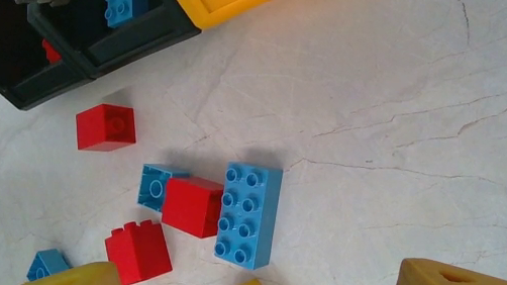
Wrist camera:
Prompt: If the red lego near x=137, y=250 were pushed directly away from the centre of the photo, which way would it move in the image, right or left?
Response: left

Prompt: Would taping a card over the left half of the image leave the red lego near x=137, y=250 mostly uncovered?
Response: no

